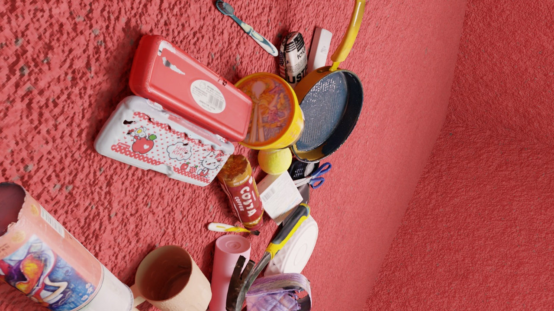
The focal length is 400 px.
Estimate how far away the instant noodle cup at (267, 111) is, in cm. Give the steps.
Opposite edges: (267, 72), (267, 149)
Real size: about 12.6 cm
Size in the image = 149 - 72 = 77 px
Distance from the camera = focal length * real size / size in the image = 400 * 12.6 / 77 = 65.5 cm
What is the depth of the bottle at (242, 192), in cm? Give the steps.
Opposite edges: (230, 155), (255, 230)
Real size: about 14.0 cm
Size in the image = sqrt((255 - 230)^2 + (230 - 155)^2) = 79 px
Distance from the camera = focal length * real size / size in the image = 400 * 14.0 / 79 = 70.9 cm
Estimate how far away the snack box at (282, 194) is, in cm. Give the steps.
Opposite edges: (267, 174), (290, 213)
Real size: about 9.6 cm
Size in the image = sqrt((290 - 267)^2 + (213 - 174)^2) = 45 px
Distance from the camera = focal length * real size / size in the image = 400 * 9.6 / 45 = 85.3 cm
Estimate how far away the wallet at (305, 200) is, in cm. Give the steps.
Opposite edges: (300, 185), (282, 227)
Real size: about 11.1 cm
Size in the image = sqrt((300 - 282)^2 + (227 - 185)^2) = 46 px
Distance from the camera = focal length * real size / size in the image = 400 * 11.1 / 46 = 96.5 cm
